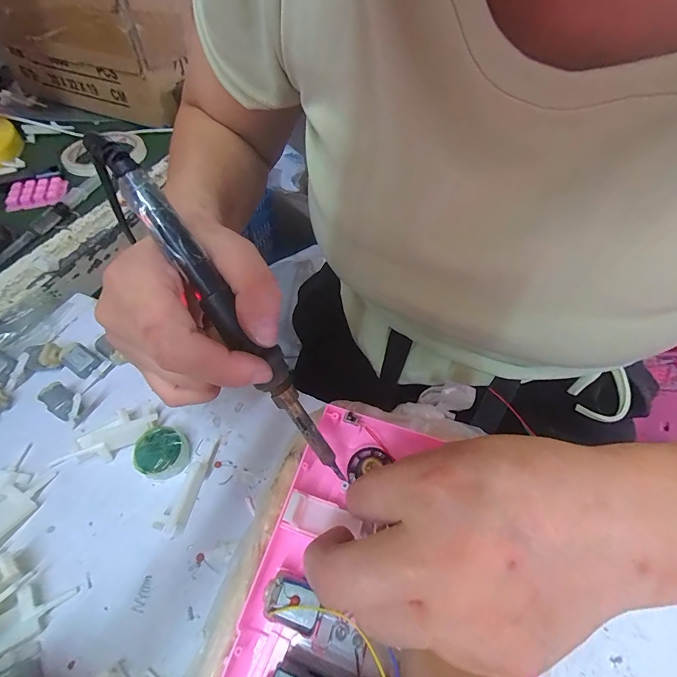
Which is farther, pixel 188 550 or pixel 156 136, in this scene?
pixel 156 136

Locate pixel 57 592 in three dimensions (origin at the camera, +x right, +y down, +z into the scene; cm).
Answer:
(-16.2, 14.6, 21.4)

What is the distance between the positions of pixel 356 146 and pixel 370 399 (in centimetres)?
21.7

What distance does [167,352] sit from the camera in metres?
0.147

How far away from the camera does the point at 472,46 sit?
0.515 feet

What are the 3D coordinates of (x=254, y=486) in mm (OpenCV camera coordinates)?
(-56, 100, 249)

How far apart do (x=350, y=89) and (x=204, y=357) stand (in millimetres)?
163

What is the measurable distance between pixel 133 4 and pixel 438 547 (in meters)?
0.609

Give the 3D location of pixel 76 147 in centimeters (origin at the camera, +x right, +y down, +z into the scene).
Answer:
(-34.5, -25.3, 49.0)

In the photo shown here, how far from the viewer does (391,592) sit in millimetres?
128

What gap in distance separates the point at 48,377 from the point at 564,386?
43.7 centimetres

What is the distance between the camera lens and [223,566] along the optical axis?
223mm

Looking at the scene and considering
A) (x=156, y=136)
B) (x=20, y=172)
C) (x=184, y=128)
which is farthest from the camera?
(x=156, y=136)

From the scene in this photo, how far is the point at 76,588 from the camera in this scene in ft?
0.706

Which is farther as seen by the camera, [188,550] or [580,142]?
[188,550]

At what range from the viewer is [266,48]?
9.18 inches

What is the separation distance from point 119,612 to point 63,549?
55mm

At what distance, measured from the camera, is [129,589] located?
21.4cm

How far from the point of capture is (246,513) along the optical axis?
9.44 inches

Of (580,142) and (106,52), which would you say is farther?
(106,52)

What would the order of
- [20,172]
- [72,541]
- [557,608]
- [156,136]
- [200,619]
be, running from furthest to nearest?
[156,136] > [20,172] > [72,541] > [200,619] > [557,608]

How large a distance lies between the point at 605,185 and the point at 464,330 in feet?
0.358

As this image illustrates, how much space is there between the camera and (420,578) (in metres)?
0.124
